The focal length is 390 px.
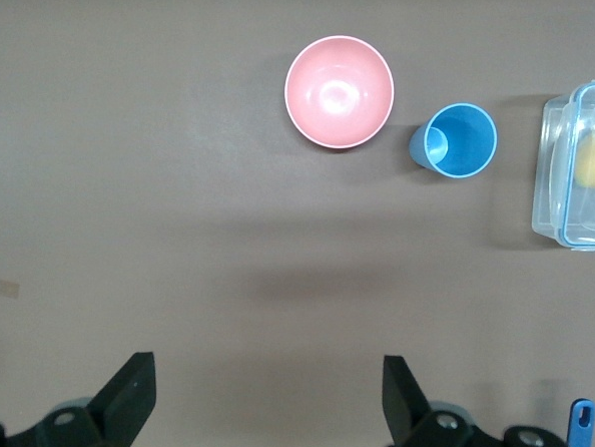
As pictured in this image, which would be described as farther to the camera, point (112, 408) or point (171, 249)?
point (171, 249)

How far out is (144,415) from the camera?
14.1 centimetres

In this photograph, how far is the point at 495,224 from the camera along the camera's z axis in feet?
1.82

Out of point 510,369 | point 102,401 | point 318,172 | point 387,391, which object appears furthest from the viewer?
point 510,369

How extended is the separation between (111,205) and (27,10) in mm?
278

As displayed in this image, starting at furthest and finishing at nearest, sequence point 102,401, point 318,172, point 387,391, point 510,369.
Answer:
point 510,369
point 318,172
point 387,391
point 102,401

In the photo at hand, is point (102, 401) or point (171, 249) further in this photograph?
point (171, 249)

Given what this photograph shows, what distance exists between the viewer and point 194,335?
1.874 feet

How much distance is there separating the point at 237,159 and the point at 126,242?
19.8 cm

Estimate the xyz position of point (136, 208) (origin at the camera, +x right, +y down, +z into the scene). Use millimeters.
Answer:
(-227, -21, 546)

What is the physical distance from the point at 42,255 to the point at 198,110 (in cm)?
30.6

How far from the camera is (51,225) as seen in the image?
547 mm

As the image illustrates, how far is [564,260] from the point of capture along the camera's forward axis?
56.4 cm

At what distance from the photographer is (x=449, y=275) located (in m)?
0.56

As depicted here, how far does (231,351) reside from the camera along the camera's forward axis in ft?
1.89

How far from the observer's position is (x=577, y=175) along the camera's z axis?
1.652ft

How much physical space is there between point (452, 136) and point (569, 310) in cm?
32.2

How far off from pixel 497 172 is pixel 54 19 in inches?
25.23

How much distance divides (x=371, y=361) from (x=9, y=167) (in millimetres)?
588

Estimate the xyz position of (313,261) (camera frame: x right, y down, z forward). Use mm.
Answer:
(22, 54, 559)

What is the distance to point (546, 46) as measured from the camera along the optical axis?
1.719 ft

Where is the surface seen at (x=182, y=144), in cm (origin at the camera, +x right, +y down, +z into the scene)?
(-15.9, -10.9, 53.5)

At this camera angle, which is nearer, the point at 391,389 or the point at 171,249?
the point at 391,389
